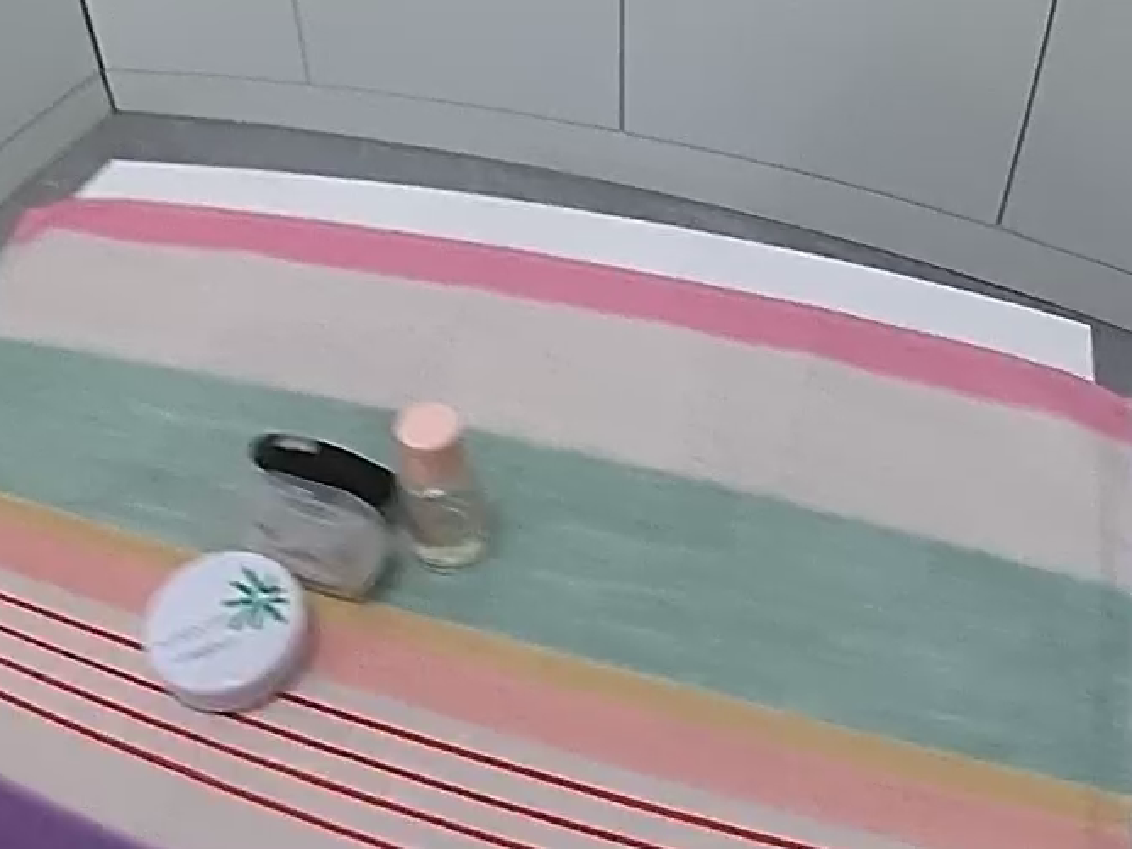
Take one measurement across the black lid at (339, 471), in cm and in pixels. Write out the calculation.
Real size ≈ 5.1 cm
Edge pixels: (255, 441), (397, 492)
Apparent size = √((397 − 255)² + (492 − 441)²) = 151 px
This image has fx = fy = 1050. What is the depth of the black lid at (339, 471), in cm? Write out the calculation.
Depth = focal length × real size ÷ apparent size = 1050 × 5.1 ÷ 151 = 35.5 cm
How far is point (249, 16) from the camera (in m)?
1.256
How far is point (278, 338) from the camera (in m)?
0.435
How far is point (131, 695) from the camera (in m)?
0.332
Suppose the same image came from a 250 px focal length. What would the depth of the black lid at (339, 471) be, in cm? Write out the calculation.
Depth = focal length × real size ÷ apparent size = 250 × 5.1 ÷ 151 = 8.4 cm
